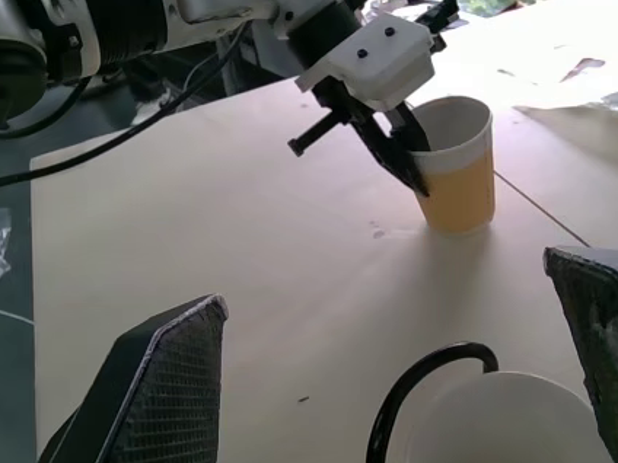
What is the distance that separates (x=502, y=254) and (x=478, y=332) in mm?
83

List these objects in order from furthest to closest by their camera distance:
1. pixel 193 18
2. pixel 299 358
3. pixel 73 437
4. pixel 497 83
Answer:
pixel 497 83 → pixel 299 358 → pixel 193 18 → pixel 73 437

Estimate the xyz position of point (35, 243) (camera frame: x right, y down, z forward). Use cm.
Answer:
(-24.6, 1.2, 52.6)

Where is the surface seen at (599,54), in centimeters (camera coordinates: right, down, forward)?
(30.2, -18.4, 58.6)

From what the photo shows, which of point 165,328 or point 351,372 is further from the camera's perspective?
point 351,372

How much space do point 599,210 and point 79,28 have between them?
394mm

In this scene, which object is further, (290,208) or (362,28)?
(290,208)

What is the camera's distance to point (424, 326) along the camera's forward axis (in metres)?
0.385

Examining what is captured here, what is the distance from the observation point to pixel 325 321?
1.321ft

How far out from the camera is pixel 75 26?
289mm

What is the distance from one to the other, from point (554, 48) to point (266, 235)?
0.457 metres

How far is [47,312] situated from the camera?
451mm

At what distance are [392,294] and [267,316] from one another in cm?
9.2

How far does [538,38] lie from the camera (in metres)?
0.723

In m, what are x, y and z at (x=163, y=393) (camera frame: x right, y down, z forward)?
(-0.019, 0.021, 0.075)

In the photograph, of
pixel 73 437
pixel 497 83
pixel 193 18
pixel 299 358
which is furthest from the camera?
pixel 497 83

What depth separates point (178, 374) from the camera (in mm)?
81

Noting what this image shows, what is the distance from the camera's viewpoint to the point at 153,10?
31.1 cm

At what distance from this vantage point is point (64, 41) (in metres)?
0.288

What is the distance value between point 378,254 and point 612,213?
0.192m

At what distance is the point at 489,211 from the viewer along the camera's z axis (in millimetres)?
449

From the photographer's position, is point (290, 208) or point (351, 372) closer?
point (351, 372)
